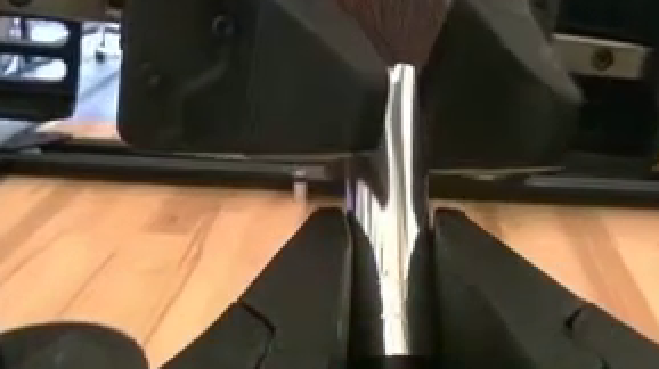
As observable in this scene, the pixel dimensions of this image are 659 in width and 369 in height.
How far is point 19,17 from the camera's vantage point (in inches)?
6.36

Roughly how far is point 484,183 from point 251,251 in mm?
237

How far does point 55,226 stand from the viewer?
647mm

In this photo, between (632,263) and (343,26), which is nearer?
(343,26)

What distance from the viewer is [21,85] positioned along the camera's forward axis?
0.580ft

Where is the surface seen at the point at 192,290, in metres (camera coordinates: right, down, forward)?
(-0.101, 0.077, 0.550)

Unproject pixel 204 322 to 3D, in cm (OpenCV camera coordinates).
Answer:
(-8.6, 9.3, 51.2)

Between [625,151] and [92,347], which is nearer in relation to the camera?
[625,151]

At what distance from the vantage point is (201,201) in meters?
0.698

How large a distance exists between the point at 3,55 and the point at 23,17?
13 mm

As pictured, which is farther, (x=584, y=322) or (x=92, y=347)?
(x=92, y=347)

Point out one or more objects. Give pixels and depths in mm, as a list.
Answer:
- makeup brush (391, 137): 112 mm

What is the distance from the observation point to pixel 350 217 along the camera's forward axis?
10.2cm

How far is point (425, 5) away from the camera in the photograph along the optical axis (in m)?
0.127

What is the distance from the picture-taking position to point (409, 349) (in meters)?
0.093

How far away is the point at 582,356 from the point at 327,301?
0.082ft

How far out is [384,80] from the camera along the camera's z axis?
0.114m

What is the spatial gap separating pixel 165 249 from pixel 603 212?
392 millimetres
